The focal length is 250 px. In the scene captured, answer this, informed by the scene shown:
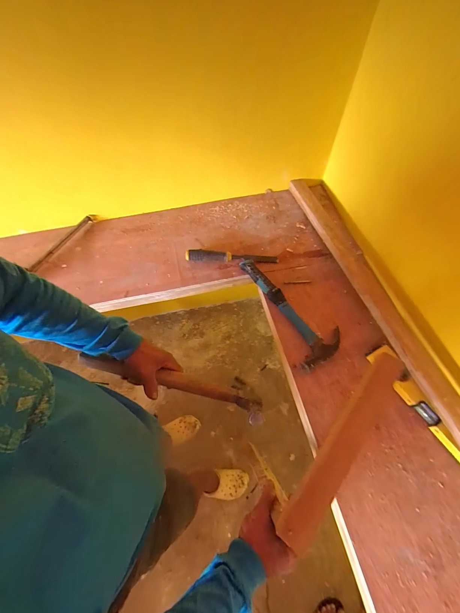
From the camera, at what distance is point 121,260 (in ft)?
2.304

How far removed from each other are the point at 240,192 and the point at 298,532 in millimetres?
815

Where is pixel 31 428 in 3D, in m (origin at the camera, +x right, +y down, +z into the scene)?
(-0.174, 0.107, 0.216)

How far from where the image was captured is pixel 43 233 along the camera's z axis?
744mm

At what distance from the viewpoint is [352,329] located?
595 mm

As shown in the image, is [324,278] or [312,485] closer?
[312,485]

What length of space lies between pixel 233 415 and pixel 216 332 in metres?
0.434

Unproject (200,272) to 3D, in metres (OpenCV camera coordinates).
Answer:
(-0.082, -0.093, 0.675)

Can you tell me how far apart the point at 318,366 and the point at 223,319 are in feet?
2.894

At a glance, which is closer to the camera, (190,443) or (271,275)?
(271,275)

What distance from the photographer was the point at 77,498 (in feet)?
0.719

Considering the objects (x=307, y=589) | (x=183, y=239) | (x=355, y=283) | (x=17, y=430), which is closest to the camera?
(x=17, y=430)

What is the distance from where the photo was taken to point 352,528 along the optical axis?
1.389 feet

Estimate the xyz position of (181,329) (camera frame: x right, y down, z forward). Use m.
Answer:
(-0.269, 0.131, 1.376)

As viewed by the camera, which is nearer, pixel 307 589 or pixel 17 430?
pixel 17 430

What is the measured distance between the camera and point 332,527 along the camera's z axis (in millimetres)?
1020

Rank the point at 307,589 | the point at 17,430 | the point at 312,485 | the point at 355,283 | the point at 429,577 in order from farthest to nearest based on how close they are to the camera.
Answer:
the point at 307,589 > the point at 355,283 > the point at 429,577 > the point at 312,485 > the point at 17,430

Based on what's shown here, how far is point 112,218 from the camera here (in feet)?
2.520

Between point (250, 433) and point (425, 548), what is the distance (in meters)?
0.800

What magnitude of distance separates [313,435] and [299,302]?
30.6 cm

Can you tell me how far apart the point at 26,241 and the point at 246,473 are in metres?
1.171

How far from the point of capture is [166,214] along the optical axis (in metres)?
0.774

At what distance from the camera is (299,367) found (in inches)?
21.78
